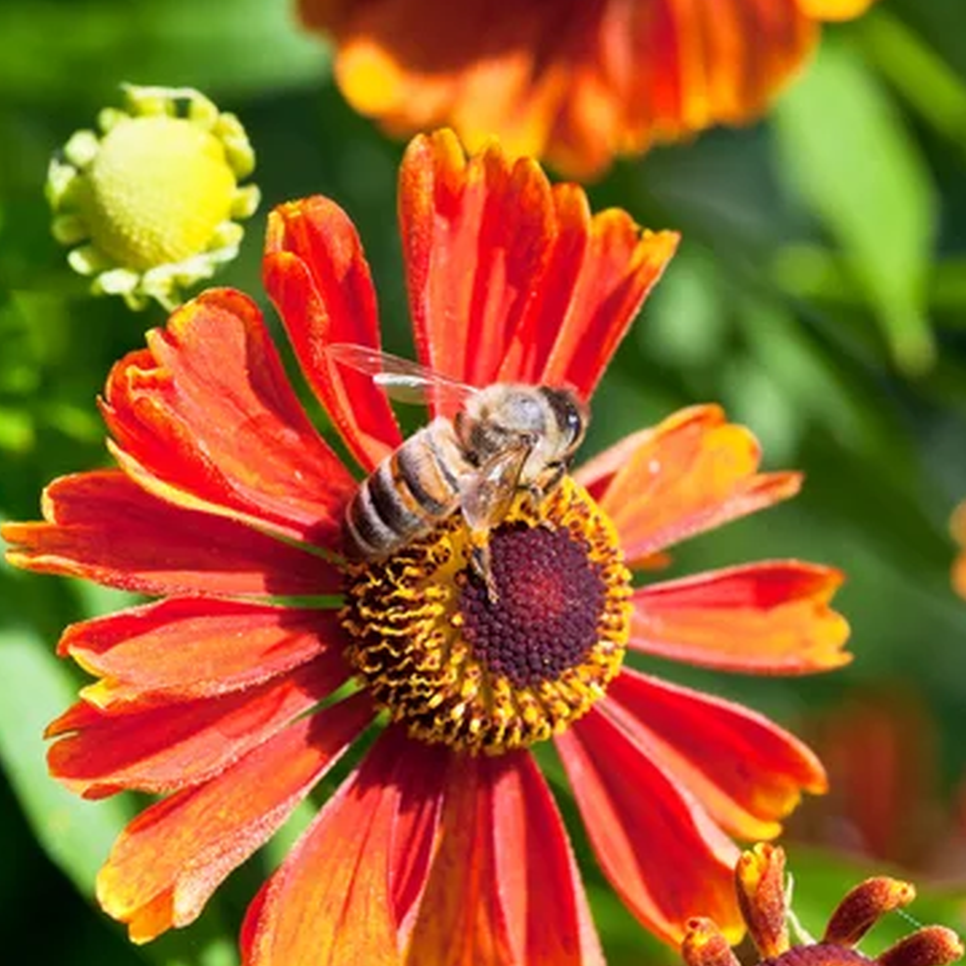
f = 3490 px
How long is the flower petal near [159, 546] physically?
0.017 metres

I need the actual distance from the flower center dome near [497, 629] to the green leaf near [6, 666], not the on-screen one.
0.027 metres

For my lab report, what is the width of the flower center dome near [497, 629]?
0.015 metres

Could you estimate how far the green leaf near [6, 666] is from the camera?
0.188 metres

